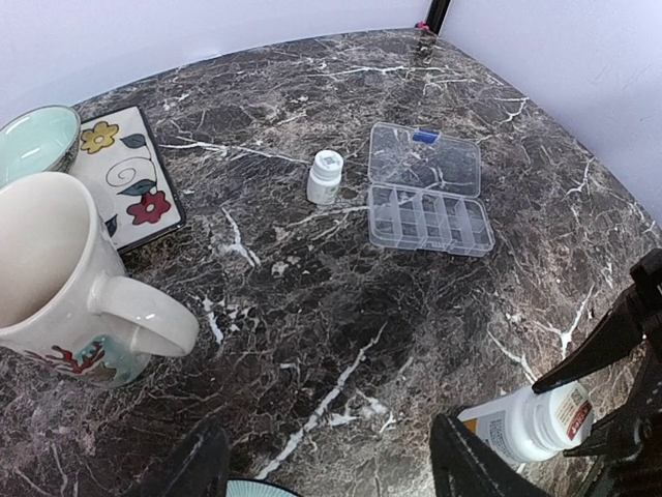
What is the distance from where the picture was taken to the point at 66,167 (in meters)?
0.26

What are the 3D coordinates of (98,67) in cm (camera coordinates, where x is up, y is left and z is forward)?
(26.3, 32.4, 39.6)

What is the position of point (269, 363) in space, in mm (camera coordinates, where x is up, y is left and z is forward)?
(-83, 39, 249)

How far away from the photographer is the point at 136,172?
1.034 feet

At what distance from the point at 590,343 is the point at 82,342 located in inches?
9.75

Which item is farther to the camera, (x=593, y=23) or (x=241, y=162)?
(x=593, y=23)

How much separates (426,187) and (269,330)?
0.755ft

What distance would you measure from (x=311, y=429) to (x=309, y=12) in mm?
638

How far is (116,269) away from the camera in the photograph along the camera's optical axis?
0.16 meters

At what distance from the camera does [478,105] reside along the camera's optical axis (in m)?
0.51

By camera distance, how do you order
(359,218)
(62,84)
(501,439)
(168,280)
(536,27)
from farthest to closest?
(536,27)
(62,84)
(359,218)
(168,280)
(501,439)

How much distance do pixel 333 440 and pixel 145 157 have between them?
0.31 metres

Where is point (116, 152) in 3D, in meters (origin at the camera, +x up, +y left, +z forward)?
(0.105, 0.222, 0.329)

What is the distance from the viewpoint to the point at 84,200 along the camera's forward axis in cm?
14.3

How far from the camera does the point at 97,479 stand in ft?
0.58

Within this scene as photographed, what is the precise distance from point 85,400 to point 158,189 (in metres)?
0.19

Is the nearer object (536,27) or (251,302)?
(251,302)

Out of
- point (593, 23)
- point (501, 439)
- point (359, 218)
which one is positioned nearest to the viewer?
point (501, 439)

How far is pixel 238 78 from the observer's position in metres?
0.45

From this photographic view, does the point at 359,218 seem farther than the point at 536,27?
No

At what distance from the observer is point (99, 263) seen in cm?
13.7

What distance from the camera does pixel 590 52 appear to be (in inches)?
18.60

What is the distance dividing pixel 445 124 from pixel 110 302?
461mm
